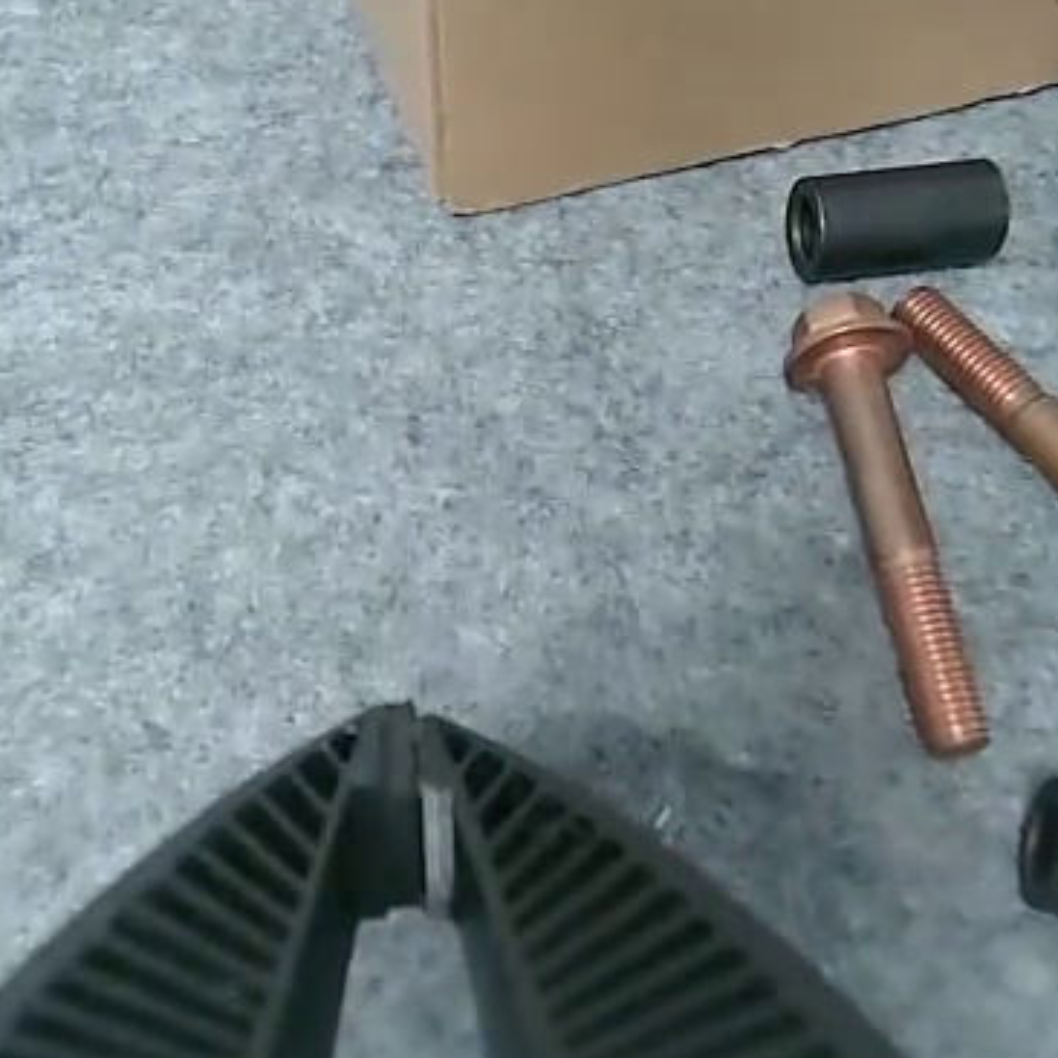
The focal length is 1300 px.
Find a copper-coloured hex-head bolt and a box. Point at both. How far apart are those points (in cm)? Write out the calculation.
Copper-coloured hex-head bolt: at (851, 345), depth: about 21.1 cm
Box: at (599, 1), depth: about 20.8 cm
Gap across the image: about 6.8 cm
Depth gap = 21.1 - 20.8 = 0.3 cm
Distance = sqrt(gap across the image^2 + depth gap^2) = sqrt(6.8^2 + 0.3^2) = 6.8 cm
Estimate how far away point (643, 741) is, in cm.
19.1
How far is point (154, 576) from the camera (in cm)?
20.3
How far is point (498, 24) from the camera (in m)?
0.206
